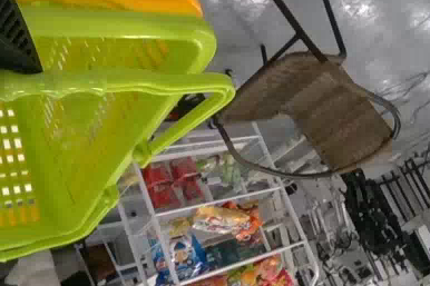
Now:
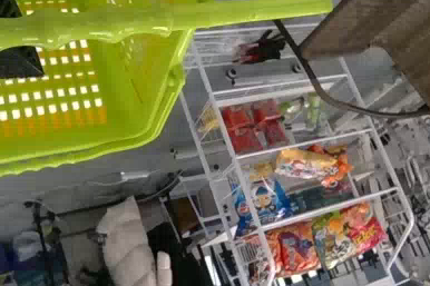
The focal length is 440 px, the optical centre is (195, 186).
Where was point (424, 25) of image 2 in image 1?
[323, 98]
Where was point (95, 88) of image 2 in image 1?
[28, 187]
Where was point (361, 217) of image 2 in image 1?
[272, 269]
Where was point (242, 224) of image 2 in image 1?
[160, 279]
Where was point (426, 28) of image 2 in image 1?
[324, 101]
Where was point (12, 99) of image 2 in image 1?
out of view
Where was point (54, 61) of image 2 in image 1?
out of view
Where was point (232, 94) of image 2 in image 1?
hidden
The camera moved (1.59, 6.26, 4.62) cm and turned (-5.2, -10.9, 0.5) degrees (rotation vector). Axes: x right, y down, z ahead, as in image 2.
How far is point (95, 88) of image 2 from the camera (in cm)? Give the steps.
In image 1: (28, 187)
Lens distortion: small
Corrected for the turn = (28, 187) rotated by (5.2, 10.9, -0.5) degrees = (118, 149)
Disparity in y = 149 − 88 = 61 px
Pixels from centre = 149 − 186 = -37 px
Depth = (focal length × move down − pixels from centre × move ahead) / disparity = (440 × 6.26 − (-37) × 4.62) / 61 = (2754.4 − (-170.94)) / 61 = 2925.34 / 61 = 48.0 cm
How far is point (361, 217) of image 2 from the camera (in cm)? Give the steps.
In image 1: (272, 269)
Lens distortion: small
Corrected for the turn = (272, 269) rotated by (5.2, 10.9, -0.5) degrees = (361, 230)
Disparity in y = 230 − 217 = 13 px
Pixels from centre = 230 − 186 = 44 px
Depth = (focal length × move down − pixels from centre × move ahead) / disparity = (440 × 6.26 − 44 × 4.62) / 13 = (2754.4 − 203.28) / 13 = 2551.12 / 13 = 196.2 cm
